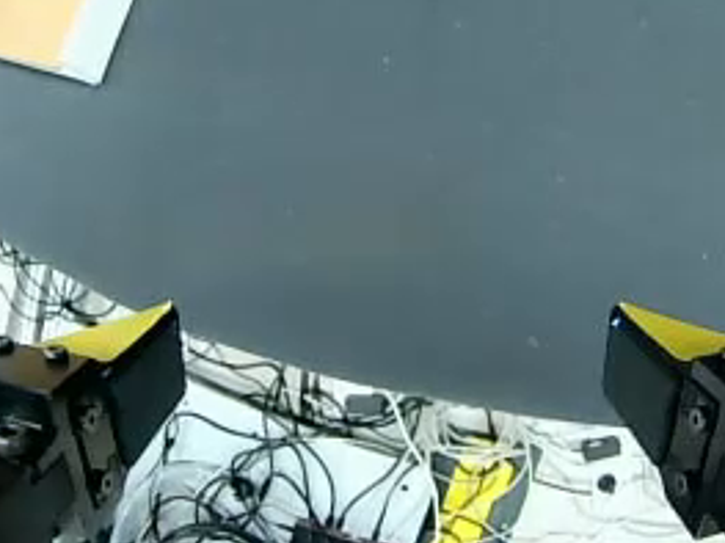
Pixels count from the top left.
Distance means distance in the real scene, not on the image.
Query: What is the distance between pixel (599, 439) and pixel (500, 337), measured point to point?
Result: 828 millimetres
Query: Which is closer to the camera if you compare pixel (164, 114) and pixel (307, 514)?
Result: pixel (164, 114)
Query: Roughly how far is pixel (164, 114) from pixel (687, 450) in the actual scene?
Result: 328 millimetres
